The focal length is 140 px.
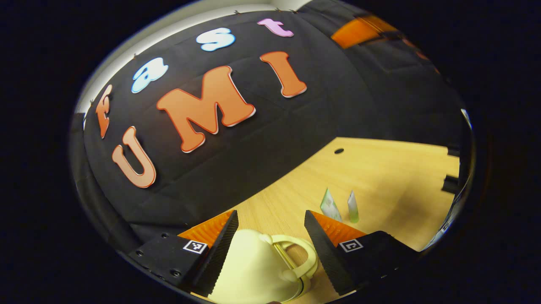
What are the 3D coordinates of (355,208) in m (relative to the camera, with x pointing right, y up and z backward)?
(0.175, -0.129, -0.214)

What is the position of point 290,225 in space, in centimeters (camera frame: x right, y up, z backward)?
(5.9, -24.2, -33.8)

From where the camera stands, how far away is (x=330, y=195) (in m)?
0.241

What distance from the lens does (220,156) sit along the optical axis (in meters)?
0.523

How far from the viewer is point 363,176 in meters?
0.348

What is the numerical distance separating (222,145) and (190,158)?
0.494 ft

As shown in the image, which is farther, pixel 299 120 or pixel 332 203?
pixel 299 120

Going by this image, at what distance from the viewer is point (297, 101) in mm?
571

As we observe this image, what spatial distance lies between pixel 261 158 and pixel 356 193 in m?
0.411

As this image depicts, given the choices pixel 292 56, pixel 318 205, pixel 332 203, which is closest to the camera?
pixel 332 203

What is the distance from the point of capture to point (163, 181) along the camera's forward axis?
0.454 metres

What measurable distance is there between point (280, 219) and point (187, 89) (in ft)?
2.123

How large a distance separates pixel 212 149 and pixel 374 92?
2.411ft

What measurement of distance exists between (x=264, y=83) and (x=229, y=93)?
0.164m

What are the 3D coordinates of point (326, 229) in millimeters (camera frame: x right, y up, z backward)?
(50, -77, -94)

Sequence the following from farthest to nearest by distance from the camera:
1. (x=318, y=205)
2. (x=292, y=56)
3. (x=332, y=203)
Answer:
(x=292, y=56), (x=318, y=205), (x=332, y=203)

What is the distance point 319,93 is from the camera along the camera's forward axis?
0.581 m

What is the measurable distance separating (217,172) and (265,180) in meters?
0.226

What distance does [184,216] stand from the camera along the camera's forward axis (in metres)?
0.503

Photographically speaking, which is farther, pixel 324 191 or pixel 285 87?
pixel 285 87

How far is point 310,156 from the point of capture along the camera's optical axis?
2.185 feet

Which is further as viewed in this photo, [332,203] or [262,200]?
[262,200]

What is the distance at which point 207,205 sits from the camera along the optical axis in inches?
21.63
